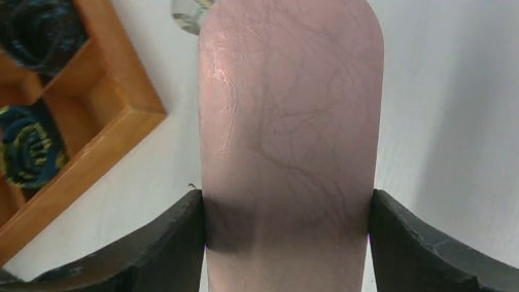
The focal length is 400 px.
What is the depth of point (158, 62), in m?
0.397
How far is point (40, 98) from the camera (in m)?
0.399
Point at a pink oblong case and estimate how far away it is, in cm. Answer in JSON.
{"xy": [290, 45], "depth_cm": 11.7}
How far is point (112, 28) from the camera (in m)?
0.399
